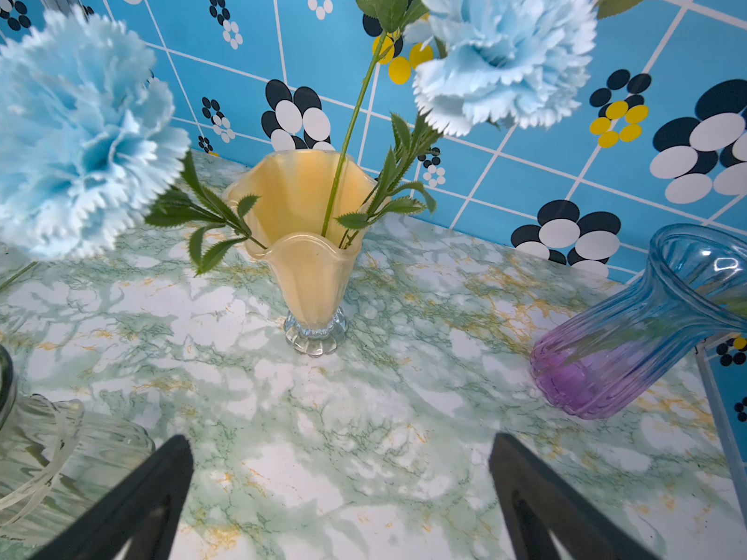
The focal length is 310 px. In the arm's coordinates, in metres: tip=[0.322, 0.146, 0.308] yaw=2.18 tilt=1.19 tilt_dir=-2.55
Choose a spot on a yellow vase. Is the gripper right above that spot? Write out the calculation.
Yellow vase: pixel (306, 271)
Going straight down, the gripper lands at: (318, 536)
Error right in the picture ≈ -0.020 m
Error up in the picture ≈ 0.163 m
Picture right, in the arm's axes = (cos(yaw), sin(yaw)) = (cos(2.18), sin(2.18)) = (-0.572, 0.820)
Picture up, in the arm's axes = (-sin(yaw), cos(yaw)) = (-0.820, -0.572)
Move = error right × picture right + error up × picture up = -0.020 × (-0.572, 0.820) + 0.163 × (-0.820, -0.572) = (-0.122, -0.110) m
Goal = tip + move = (0.322, 0.146) + (-0.122, -0.110) = (0.200, 0.036) m
Length of the move = √((-0.122)² + (-0.110)²) = 0.164 m
Lined up (within 0.02 m)? 0.164 ≥ 0.02, so no
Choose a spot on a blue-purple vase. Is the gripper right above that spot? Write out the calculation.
Blue-purple vase: pixel (644, 334)
Going straight down, the gripper lands at: (318, 536)
Error right in the picture ≈ 0.304 m
Error up in the picture ≈ 0.138 m
Picture right, in the arm's axes = (cos(yaw), sin(yaw)) = (cos(2.18), sin(2.18)) = (-0.572, 0.820)
Picture up, in the arm's axes = (-sin(yaw), cos(yaw)) = (-0.820, -0.572)
Move = error right × picture right + error up × picture up = 0.304 × (-0.572, 0.820) + 0.138 × (-0.820, -0.572) = (-0.287, 0.170) m
Goal = tip + move = (0.322, 0.146) + (-0.287, 0.170) = (0.035, 0.316) m
Length of the move = √((-0.287)² + 0.170²) = 0.334 m
Lined up (within 0.02 m)? 0.334 ≥ 0.02, so no
